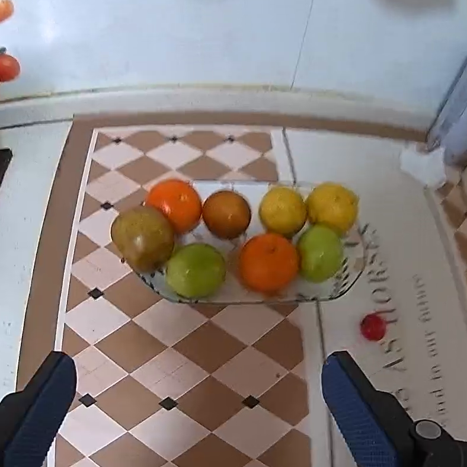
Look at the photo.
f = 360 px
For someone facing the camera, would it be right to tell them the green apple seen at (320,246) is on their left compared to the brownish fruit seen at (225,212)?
yes
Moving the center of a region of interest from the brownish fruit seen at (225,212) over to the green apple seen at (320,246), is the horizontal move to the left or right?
right
